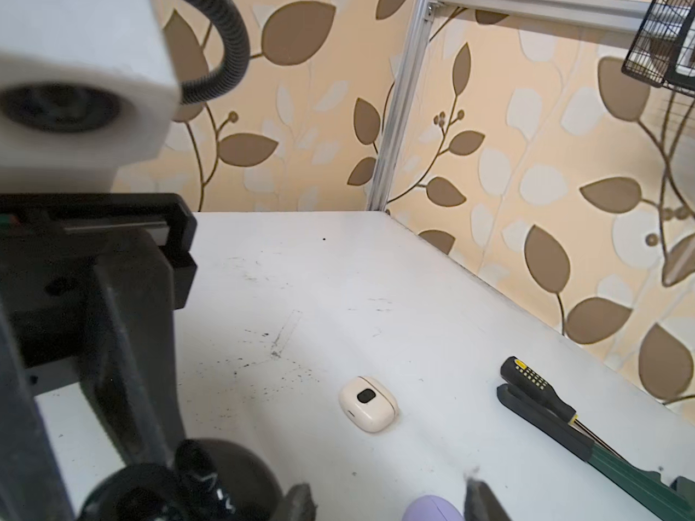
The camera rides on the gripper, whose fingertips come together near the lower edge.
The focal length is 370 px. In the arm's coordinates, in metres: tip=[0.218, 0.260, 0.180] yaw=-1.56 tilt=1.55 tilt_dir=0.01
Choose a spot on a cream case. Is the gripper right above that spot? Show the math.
Cream case: at (368, 403)
Where the gripper would land: below the picture
Gap right in the picture ≈ 0.027 m
Gap up in the picture ≈ 0.190 m
Picture right, in the arm's axes = (cos(yaw), sin(yaw)) = (cos(-1.56), sin(-1.56)) = (0.011, -1.000)
Picture up, in the arm's axes = (-sin(yaw), cos(yaw)) = (1.000, 0.011)
Move = gap right · picture right + gap up · picture up = 0.027 · (0.011, -1.000) + 0.190 · (1.000, 0.011) = (0.190, -0.025) m
Goal = tip + move = (0.218, 0.260) + (0.190, -0.025) = (0.408, 0.235) m
Length of the move = √(0.190² + (-0.025)²) = 0.192 m
Lined up (within 0.02 m)? 0.192 ≥ 0.02, so no
